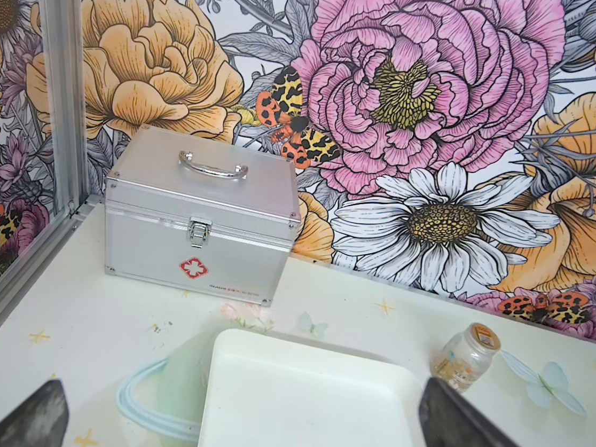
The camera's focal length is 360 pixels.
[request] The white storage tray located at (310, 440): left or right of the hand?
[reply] right
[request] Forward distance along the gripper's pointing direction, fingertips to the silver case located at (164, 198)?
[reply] about 34.3 cm
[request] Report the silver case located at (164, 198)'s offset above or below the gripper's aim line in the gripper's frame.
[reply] 11.7 cm down
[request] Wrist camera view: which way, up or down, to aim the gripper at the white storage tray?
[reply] down
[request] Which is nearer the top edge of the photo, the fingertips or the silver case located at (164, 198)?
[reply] the silver case located at (164, 198)
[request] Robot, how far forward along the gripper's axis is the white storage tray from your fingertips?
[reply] about 18.9 cm
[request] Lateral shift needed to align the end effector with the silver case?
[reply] 10.6 cm left
